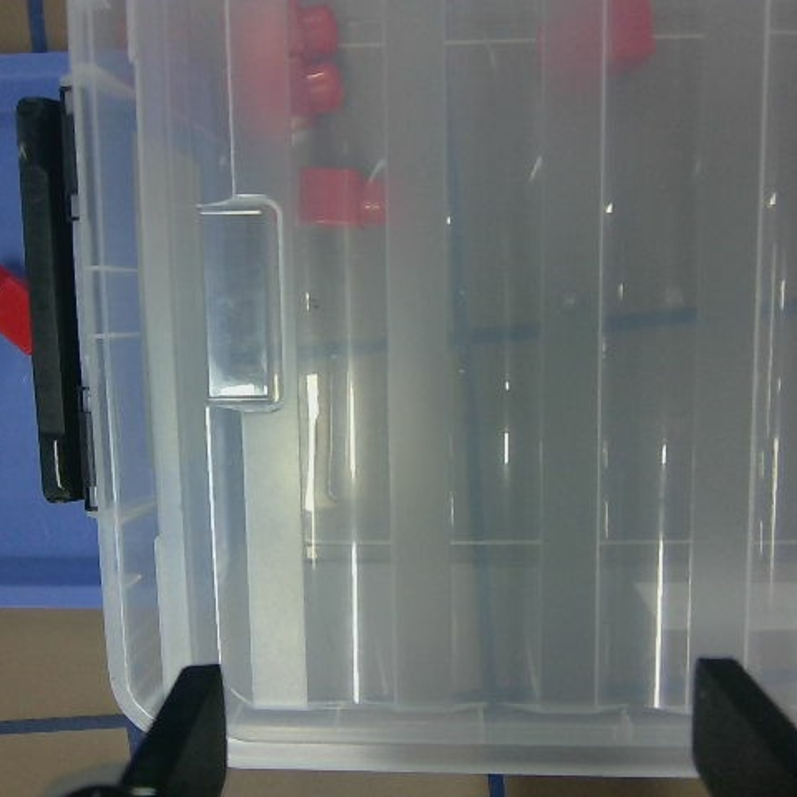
Lateral offset direction of the lone red block relative to the TCP: left or right?
Answer: Left.
How far do the fingertips need to slide left or right to match up with the black bar? Roughly is fine.
Answer: 0.16 meters to the left.
by how far is the black bar above or below the gripper axis in the wrist cam image
Roughly is fine.
Answer: 0.08 meters up.
Along the approach direction, how far is the black bar past the fingertips? Roughly is fine.
Answer: 0.18 meters.
What's the along-axis gap between the gripper tips and the lone red block? Roughly is fine.
Answer: 0.29 meters.
